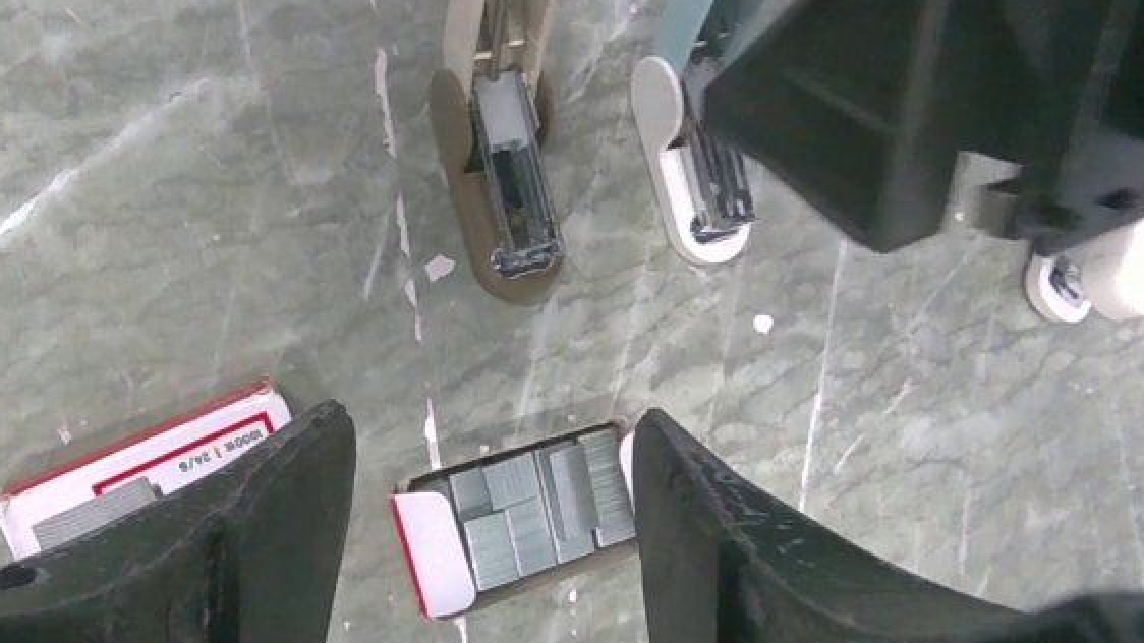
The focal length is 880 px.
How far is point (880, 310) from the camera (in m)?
0.312
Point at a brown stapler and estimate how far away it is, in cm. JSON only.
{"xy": [501, 133], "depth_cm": 23.8}
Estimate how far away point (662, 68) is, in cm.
25.7
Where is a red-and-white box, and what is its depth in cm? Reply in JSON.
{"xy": [145, 464], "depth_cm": 20.8}
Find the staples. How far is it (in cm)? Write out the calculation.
Location: (538, 509)
Edges: (504, 449), (545, 573)
Apparent span = √((545 − 504)² + (573 − 449)²) = 131 px
Real span ≈ 3.8 cm
Depth = focal length × real span / apparent span = 880 × 3.8 / 131 = 25.5 cm
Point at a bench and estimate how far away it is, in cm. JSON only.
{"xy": [35, 133], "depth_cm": 21.6}
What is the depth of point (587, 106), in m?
0.272
